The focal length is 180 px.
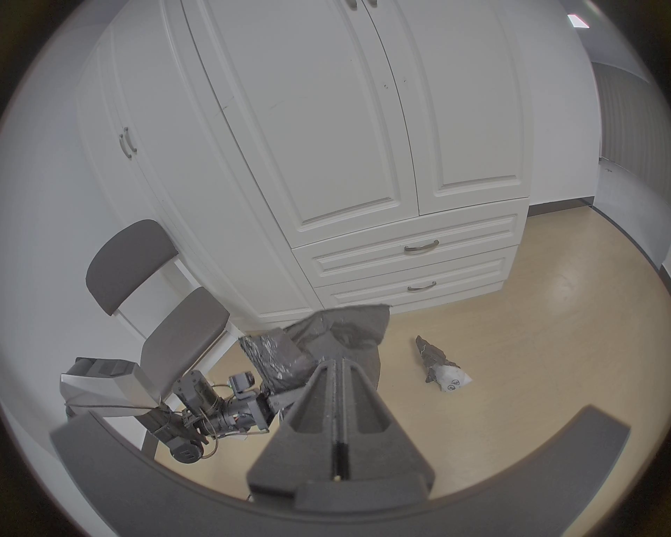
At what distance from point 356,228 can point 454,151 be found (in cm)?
33.1

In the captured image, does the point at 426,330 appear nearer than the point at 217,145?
No

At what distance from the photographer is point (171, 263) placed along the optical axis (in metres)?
0.643

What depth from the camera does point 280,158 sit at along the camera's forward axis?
39.4 centimetres

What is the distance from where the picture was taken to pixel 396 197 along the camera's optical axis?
44.5 cm

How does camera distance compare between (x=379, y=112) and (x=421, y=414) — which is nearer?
(x=379, y=112)

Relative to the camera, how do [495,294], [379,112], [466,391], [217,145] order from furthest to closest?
[495,294]
[466,391]
[217,145]
[379,112]

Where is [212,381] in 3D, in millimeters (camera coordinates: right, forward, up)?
(-658, 753, -599)

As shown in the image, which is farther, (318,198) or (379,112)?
(318,198)

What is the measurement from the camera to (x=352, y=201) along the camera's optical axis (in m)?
0.460

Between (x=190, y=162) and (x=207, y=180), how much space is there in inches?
3.15

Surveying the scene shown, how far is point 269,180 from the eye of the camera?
1.413 feet

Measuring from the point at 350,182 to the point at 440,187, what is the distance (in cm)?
24.0

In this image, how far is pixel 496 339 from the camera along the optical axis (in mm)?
513

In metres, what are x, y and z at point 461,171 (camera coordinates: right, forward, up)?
(0.327, 0.376, 0.253)

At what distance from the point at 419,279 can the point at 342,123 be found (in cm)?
54.0

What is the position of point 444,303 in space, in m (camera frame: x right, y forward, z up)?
(0.473, 0.712, -0.149)

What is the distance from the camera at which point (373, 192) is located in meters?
0.441

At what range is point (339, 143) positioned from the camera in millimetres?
369

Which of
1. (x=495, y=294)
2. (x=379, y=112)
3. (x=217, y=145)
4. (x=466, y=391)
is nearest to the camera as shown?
(x=379, y=112)

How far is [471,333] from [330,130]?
31.78 inches

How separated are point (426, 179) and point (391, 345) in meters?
0.594

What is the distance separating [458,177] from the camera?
38.8cm
